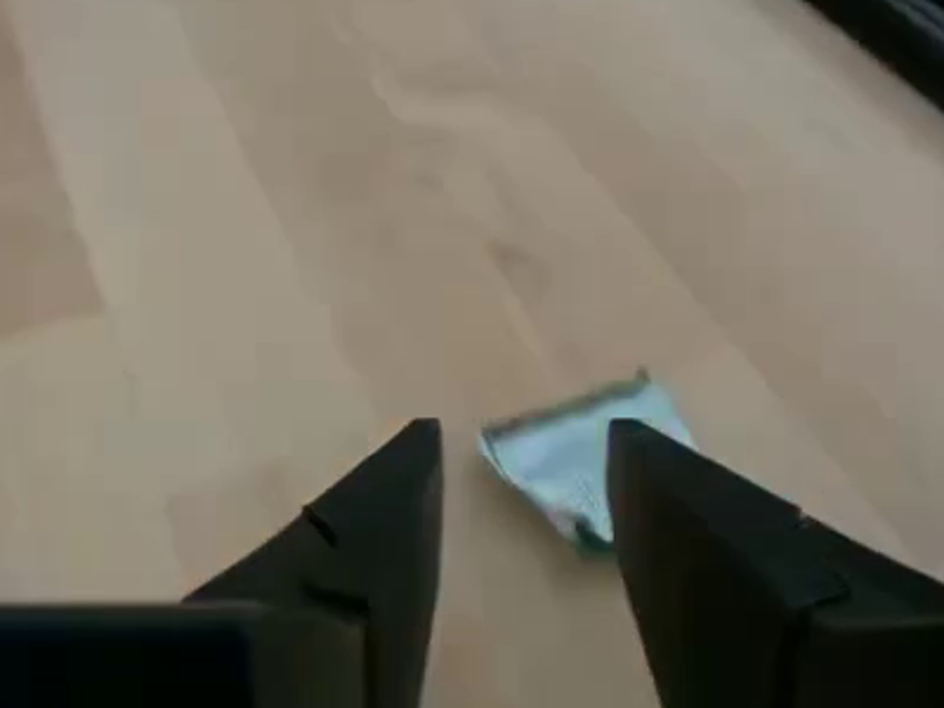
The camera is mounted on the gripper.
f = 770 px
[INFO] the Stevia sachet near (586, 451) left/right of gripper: Right
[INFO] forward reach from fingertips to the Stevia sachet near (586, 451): 5.0 centimetres
